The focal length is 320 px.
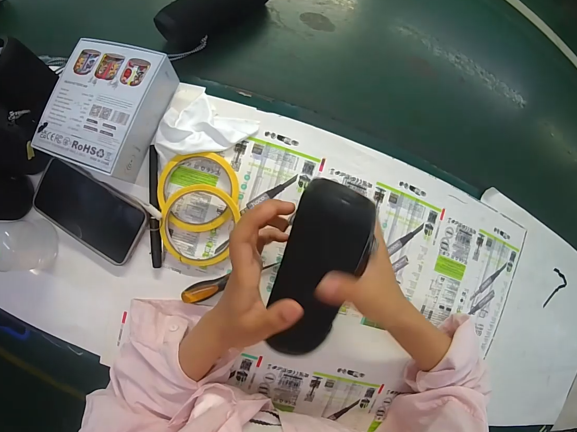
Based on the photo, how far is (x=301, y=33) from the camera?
397 millimetres

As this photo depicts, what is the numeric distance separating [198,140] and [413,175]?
0.886ft

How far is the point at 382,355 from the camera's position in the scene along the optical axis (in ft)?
1.271

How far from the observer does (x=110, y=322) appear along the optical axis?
339 millimetres

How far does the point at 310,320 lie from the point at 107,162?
24.8 centimetres

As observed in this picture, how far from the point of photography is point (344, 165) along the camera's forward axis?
385mm

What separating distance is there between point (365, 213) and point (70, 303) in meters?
0.370

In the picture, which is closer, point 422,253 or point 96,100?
point 96,100

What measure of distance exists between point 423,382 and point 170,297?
1.082 feet

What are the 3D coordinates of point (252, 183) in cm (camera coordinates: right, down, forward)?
(-4.1, -3.8, 37.1)

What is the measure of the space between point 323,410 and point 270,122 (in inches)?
14.89

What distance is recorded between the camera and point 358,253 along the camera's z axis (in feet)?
0.822

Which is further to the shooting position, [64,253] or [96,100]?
[64,253]

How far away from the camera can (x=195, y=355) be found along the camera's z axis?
281 mm

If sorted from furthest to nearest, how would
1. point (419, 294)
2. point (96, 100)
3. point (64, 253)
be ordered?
point (419, 294)
point (64, 253)
point (96, 100)

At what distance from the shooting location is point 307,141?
0.378m

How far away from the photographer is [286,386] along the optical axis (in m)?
0.369

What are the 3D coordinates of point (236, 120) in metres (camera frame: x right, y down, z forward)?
(-0.059, -0.114, 0.366)

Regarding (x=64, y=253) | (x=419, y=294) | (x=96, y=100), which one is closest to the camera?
(x=96, y=100)

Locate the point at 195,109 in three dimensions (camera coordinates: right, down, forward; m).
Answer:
(-0.106, -0.128, 0.353)

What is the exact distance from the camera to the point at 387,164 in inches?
15.34

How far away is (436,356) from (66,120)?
48.7cm
